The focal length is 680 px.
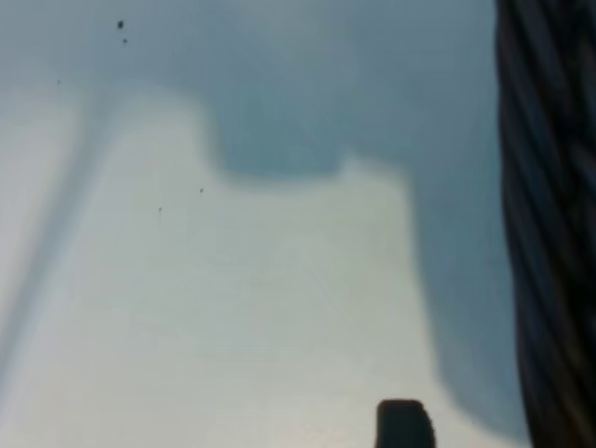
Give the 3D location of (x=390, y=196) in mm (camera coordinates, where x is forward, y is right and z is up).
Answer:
(145, 20, 6)

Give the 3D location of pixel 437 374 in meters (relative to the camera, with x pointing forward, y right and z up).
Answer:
(0.152, 0.031, -0.033)

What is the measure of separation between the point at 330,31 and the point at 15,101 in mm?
66

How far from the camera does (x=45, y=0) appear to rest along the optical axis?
138mm

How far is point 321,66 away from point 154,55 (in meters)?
0.03

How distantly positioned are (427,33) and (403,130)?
0.065 ft

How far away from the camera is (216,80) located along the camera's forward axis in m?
0.14

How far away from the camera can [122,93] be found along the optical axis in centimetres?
14.0

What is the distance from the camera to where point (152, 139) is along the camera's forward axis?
142mm

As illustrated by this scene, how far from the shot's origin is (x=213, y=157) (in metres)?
0.14

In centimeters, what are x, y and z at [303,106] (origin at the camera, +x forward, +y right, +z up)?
(14.1, 0.1, 2.4)

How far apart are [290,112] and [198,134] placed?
0.065 feet

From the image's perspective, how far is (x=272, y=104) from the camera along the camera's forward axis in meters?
0.14

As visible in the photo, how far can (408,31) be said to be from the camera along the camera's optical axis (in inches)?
5.44

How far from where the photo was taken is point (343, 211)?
0.14m

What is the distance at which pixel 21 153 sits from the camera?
0.467 feet

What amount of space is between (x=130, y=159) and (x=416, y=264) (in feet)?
0.21
